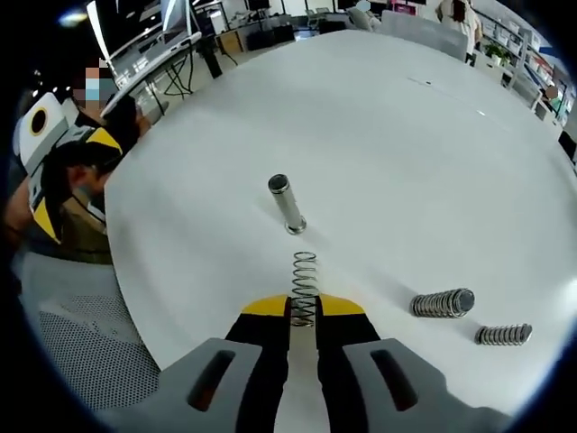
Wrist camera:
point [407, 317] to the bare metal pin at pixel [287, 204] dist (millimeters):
115
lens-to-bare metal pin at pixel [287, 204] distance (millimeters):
113
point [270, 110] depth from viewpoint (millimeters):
242
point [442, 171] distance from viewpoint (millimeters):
151
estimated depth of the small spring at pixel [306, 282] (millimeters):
128
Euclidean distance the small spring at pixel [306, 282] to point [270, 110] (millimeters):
229
